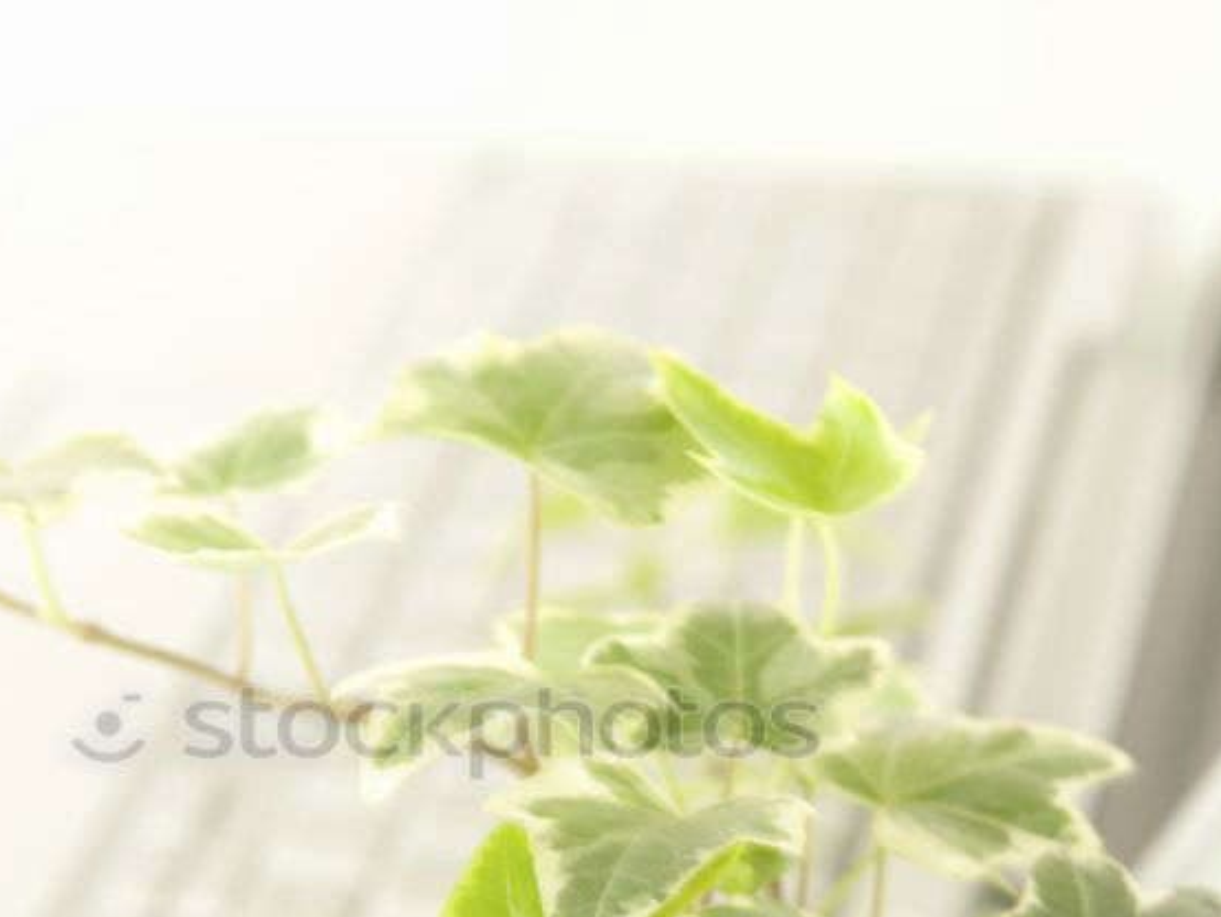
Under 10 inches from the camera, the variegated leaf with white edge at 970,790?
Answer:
No
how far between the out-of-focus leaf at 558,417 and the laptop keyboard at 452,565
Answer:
13.3 inches
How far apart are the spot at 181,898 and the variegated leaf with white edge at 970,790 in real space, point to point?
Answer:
10.0 inches
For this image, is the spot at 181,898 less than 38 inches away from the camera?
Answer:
Yes
